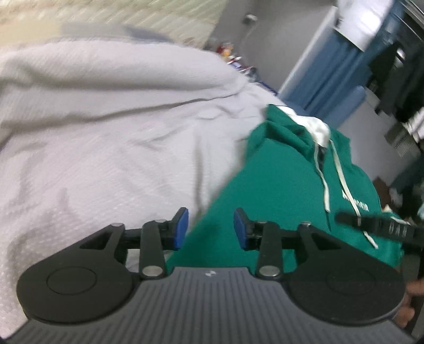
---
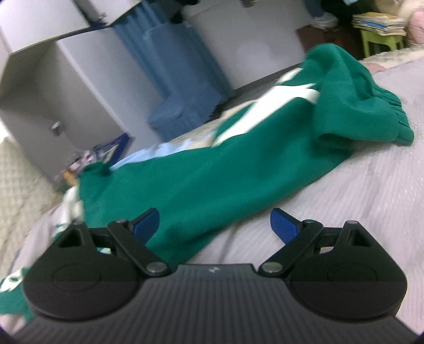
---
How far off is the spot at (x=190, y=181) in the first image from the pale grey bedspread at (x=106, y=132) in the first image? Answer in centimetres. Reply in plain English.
The distance separating the pale grey bedspread at (x=106, y=132) in the first image and the spot at (x=190, y=181) in the first image is roughly 14.1 cm.
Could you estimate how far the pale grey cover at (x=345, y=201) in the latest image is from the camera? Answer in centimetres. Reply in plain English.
The pale grey cover at (x=345, y=201) in the latest image is at a depth of 13.4 cm.
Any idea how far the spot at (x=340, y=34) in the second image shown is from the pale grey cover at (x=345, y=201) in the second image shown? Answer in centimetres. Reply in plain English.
The distance of the spot at (x=340, y=34) in the second image shown from the pale grey cover at (x=345, y=201) in the second image shown is about 169.4 cm.
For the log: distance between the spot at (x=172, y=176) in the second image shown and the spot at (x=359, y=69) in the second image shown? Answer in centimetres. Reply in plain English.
Taking depth into account, the spot at (x=172, y=176) in the second image shown and the spot at (x=359, y=69) in the second image shown are 30.8 cm apart.
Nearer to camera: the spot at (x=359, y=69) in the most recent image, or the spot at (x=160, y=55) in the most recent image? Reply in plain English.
Of the spot at (x=359, y=69) in the most recent image and the spot at (x=160, y=55) in the most recent image, the one in front from the camera's view is the spot at (x=359, y=69) in the most recent image.
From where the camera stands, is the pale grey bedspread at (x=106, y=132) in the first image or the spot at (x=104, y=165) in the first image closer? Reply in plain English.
Of the pale grey bedspread at (x=106, y=132) in the first image and the spot at (x=104, y=165) in the first image, the lower depth value goes to the spot at (x=104, y=165) in the first image.
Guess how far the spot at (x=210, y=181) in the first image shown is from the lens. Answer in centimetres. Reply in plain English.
The image puts the spot at (x=210, y=181) in the first image shown at a depth of 28.8 cm.
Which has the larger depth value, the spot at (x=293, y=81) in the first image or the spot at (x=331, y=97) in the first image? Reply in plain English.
Comparing the spot at (x=293, y=81) in the first image with the spot at (x=331, y=97) in the first image, the object at greater depth is the spot at (x=331, y=97) in the first image.
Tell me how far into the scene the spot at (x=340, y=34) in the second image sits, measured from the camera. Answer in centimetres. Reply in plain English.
The spot at (x=340, y=34) in the second image is at a depth of 105.9 cm.
